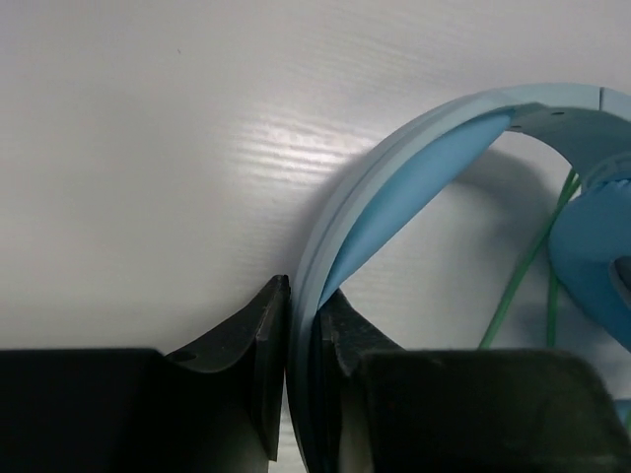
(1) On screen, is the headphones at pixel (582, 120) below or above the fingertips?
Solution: above
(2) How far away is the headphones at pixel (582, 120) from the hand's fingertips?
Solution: 113mm
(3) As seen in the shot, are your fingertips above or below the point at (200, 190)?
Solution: below
